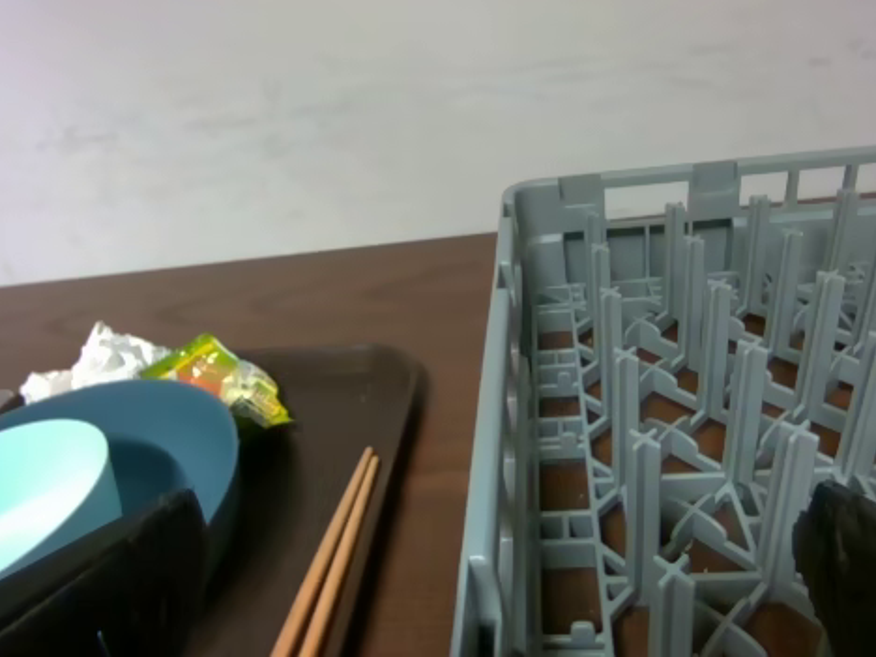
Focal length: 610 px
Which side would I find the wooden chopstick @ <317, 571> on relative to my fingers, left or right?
Should be left.
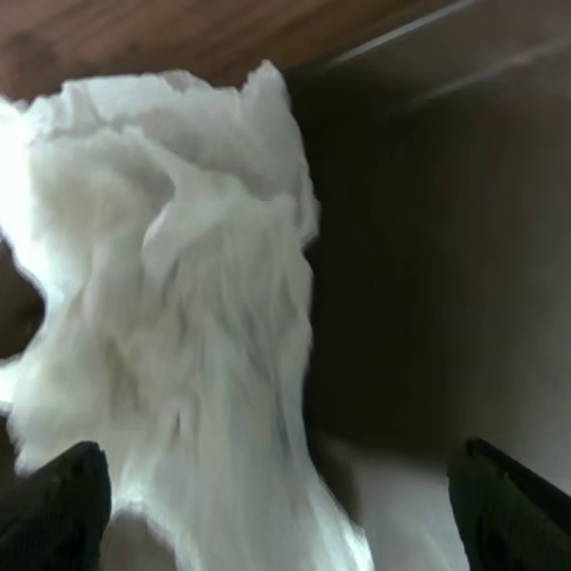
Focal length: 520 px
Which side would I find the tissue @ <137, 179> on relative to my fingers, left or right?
Should be left.
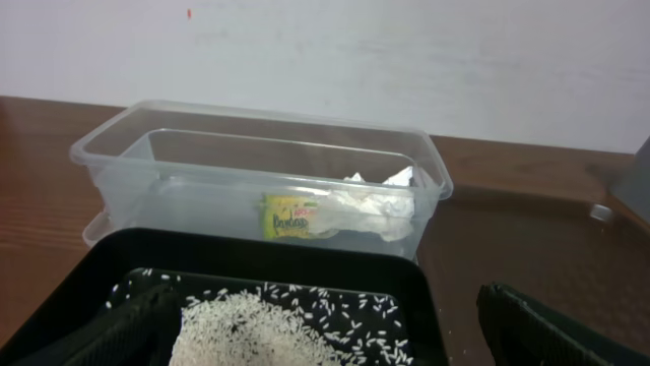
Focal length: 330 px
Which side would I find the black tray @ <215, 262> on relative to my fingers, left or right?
Should be left.
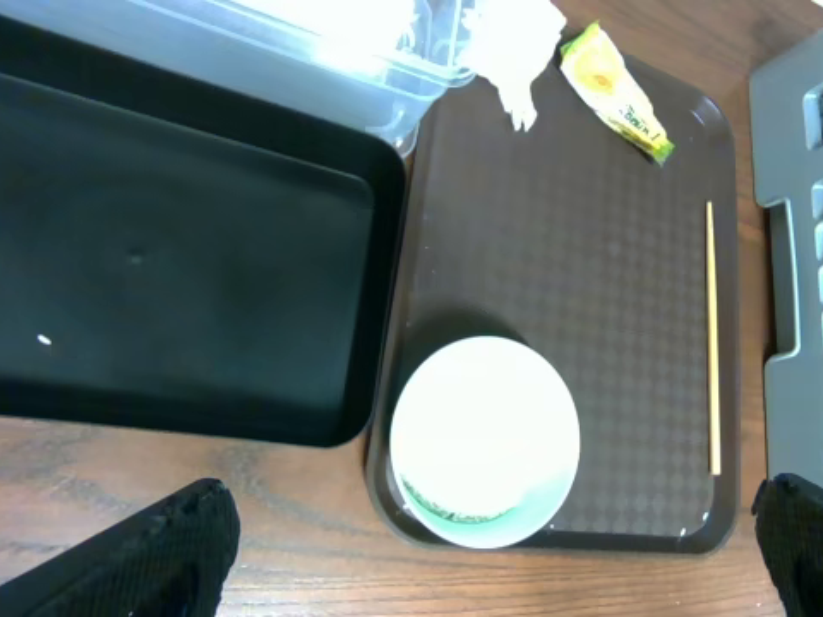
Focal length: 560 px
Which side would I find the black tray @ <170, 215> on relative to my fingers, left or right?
Should be left.
